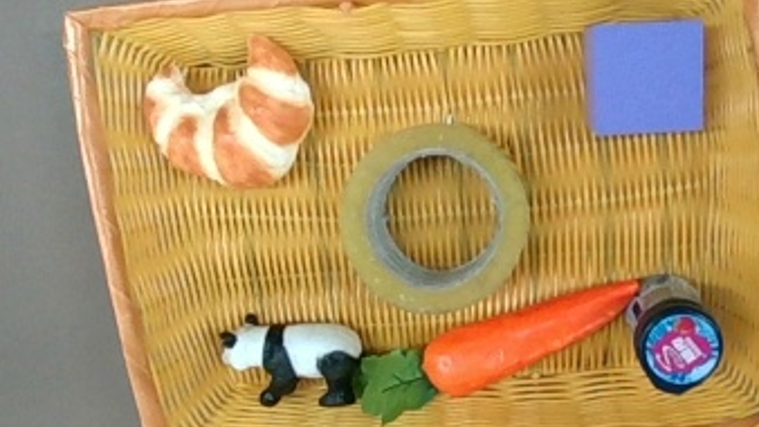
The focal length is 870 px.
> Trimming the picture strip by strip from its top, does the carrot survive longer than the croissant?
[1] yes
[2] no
[1]
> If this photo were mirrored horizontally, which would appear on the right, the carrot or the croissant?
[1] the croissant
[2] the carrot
[1]
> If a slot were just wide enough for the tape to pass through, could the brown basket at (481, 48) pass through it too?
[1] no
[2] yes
[1]
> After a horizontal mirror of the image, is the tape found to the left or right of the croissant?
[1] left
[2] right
[1]
